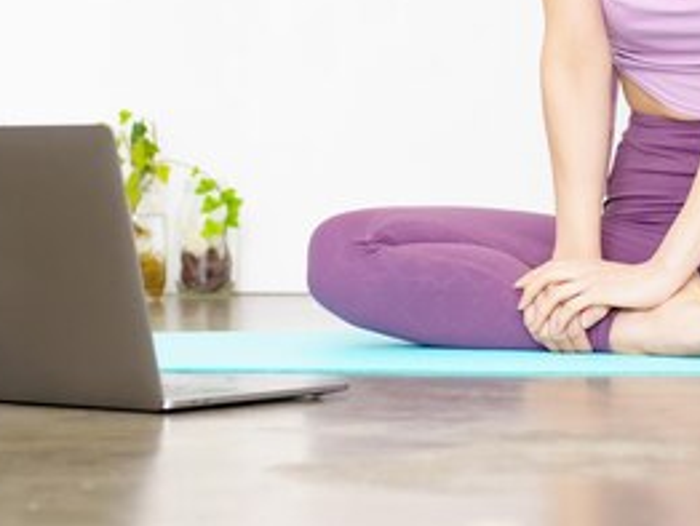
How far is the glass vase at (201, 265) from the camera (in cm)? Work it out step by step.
Endpoints: (205, 241), (205, 295)
Real span ≈ 10.5 cm
Apparent span = 295 - 241 = 54 px
Focal length ≈ 2360 px
Distance from the camera = focal length · real span / apparent span = 2360 · 10.5 / 54 = 458.9 cm
